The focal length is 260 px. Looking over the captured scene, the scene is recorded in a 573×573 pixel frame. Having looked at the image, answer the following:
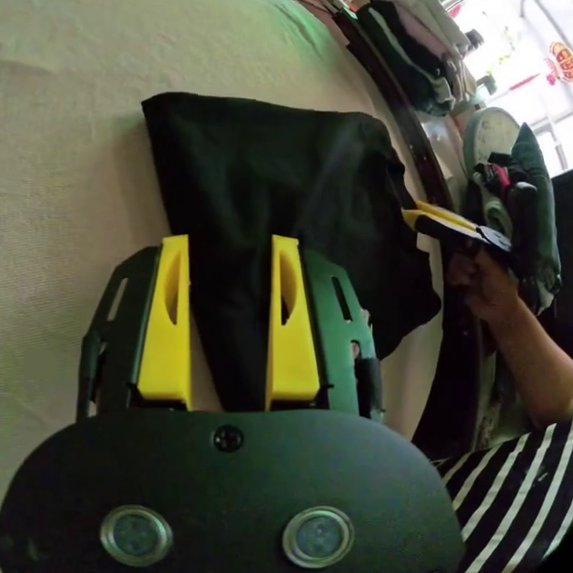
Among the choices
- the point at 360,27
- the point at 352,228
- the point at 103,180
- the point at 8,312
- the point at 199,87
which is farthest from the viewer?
the point at 360,27

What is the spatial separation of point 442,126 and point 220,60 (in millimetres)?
724

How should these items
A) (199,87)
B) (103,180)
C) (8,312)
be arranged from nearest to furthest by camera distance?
1. (8,312)
2. (103,180)
3. (199,87)

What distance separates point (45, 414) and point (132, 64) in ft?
0.936

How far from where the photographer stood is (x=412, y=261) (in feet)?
1.121

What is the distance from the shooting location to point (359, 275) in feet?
0.884

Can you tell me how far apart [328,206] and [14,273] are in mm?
253

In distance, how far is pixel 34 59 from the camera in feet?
0.258

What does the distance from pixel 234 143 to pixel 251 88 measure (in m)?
0.117

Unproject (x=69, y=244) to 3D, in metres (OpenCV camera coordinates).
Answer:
(-0.129, -0.020, 0.114)

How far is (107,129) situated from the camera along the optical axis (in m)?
0.127

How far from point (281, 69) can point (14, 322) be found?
38.1 centimetres

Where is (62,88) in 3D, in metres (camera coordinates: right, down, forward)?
(-0.167, -0.149, 0.102)

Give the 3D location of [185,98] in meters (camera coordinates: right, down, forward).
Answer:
(-0.067, -0.132, 0.137)

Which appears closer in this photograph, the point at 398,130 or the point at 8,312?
the point at 8,312

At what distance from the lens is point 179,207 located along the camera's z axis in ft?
0.484

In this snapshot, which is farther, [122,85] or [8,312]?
[122,85]

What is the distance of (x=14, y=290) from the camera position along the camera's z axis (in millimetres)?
91

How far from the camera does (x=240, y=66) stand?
212 millimetres

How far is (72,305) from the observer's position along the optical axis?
11.5 centimetres

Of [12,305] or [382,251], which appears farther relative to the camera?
[382,251]

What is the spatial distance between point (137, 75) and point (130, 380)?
0.780 feet

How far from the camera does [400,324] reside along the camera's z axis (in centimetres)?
31.8
